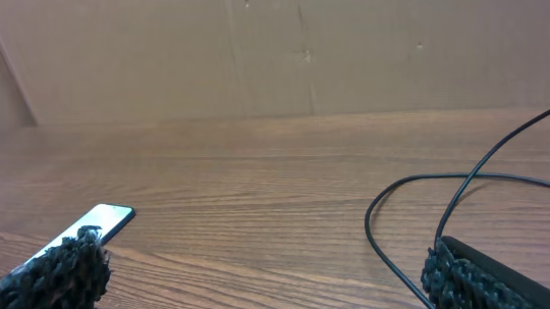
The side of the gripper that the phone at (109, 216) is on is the left.
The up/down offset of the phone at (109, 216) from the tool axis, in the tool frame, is 22.3 cm down.
